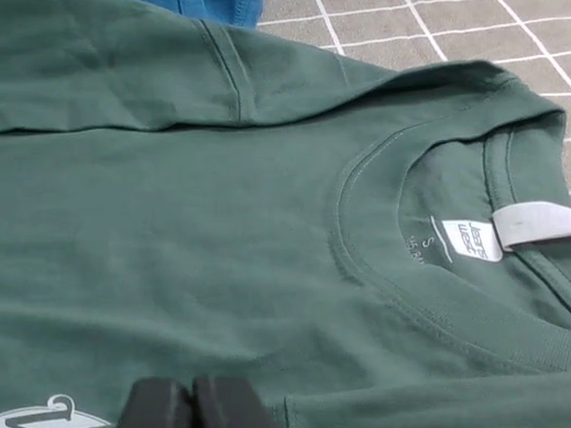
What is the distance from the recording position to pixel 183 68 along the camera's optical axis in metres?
0.490

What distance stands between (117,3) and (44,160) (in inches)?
3.97

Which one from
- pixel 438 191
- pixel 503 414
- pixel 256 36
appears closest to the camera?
pixel 503 414

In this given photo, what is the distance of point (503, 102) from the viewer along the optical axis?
46.8 centimetres

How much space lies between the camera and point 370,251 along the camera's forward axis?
384mm

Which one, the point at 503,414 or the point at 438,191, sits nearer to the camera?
the point at 503,414

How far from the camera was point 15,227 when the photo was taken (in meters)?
0.399

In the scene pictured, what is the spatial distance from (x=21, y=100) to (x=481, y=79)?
221mm

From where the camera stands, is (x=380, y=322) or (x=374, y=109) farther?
(x=374, y=109)

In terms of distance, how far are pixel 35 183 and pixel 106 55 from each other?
0.096 m

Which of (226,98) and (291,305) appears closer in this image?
(291,305)

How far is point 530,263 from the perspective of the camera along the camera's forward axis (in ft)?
1.238

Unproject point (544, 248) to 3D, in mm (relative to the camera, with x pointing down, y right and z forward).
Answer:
(13, 95, 389)

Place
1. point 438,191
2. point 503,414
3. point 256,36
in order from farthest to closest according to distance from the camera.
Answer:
point 256,36
point 438,191
point 503,414

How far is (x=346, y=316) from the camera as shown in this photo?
353 mm

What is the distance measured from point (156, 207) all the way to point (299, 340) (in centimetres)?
9.8

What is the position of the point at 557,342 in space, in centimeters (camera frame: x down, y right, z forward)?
(4.2, 8.8, 34.3)

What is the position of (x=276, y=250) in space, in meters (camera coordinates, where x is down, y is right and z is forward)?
(0.014, -0.003, 0.385)

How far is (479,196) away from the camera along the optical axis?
41.2cm

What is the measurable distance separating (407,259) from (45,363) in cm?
13.8

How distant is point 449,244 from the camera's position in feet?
1.271

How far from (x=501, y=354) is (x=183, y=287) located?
0.112 metres

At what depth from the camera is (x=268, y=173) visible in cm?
42.7
